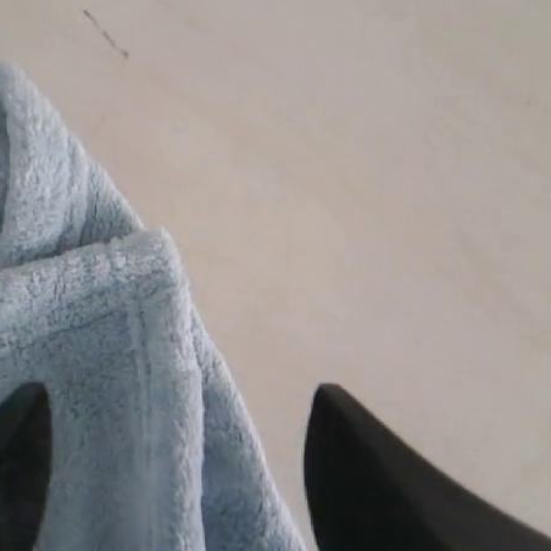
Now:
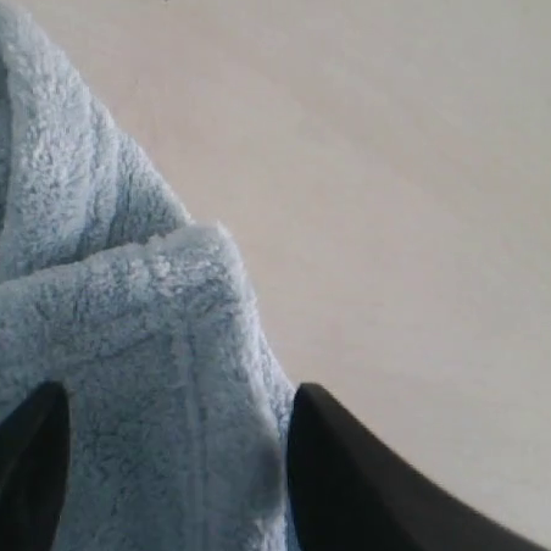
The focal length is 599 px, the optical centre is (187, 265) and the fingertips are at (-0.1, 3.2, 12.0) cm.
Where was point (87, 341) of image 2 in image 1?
[63, 315]
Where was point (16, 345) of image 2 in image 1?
[12, 316]
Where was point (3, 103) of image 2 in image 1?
[1, 136]
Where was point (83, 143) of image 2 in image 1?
[62, 167]
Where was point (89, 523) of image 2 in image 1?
[63, 451]
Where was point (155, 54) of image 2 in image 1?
[116, 98]
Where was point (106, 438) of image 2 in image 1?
[77, 387]
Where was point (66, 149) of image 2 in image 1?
[49, 172]
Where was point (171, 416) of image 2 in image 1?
[126, 372]
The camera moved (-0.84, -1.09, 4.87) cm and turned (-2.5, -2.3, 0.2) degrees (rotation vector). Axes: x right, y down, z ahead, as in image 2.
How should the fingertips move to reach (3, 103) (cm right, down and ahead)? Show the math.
Same point in image 1: (1, 136)
Lens distortion: small
Without the rotation = (1, 136) rotated by (2.5, 2.3, -0.2) degrees = (25, 111)
Shift in x = 25 - 3 = 22 px
Pixels from centre = 25 - 187 = -162 px
Depth = (focal length · move right - pixels from centre · move ahead) / shift = (599 · (-0.84) - (-162) · 4.87) / 22 = (-503.16 - (-788.94)) / 22 = 285.78 / 22 = 13.0 cm
Right of the camera = (x - centre x) · depth / focal length = (3 - 187) · 13.0 / 599 = -4.0 cm
Down from the camera = (y - centre y) · depth / focal length = (103 - 265) · 13.0 / 599 = -3.5 cm
Offset = (right, down, depth) - fingertips = (-4.0, -3.5, 13.0) - (-0.1, 3.2, 12.0) = (-3.9, -6.7, 1.0) cm
Would the fingertips close on that exact spot? no
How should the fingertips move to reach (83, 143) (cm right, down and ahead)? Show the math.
Same point in image 1: (62, 167)
Lens distortion: small
Without the rotation = (62, 167) rotated by (2.5, 2.3, -0.2) degrees = (86, 141)
Shift in x = 86 - 83 = 3 px, too small to triangulate
Estimated depth ≈ 13.8 cm
Right of the camera = (x - centre x) · depth / focal length = (83 - 187) · 13.8 / 599 = -2.4 cm
Down from the camera = (y - centre y) · depth / focal length = (143 - 265) · 13.8 / 599 = -2.8 cm
Offset = (right, down, depth) - fingertips = (-2.4, -2.8, 13.8) - (-0.1, 3.2, 12.0) = (-2.3, -6.0, 1.8) cm
Would the fingertips close on that exact spot? no
